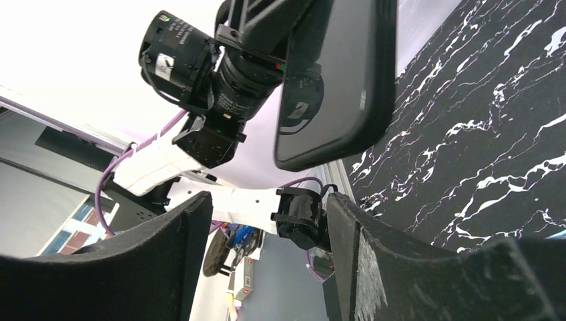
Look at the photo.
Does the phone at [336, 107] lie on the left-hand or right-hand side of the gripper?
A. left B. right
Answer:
B.
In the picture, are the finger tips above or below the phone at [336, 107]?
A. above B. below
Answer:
B.
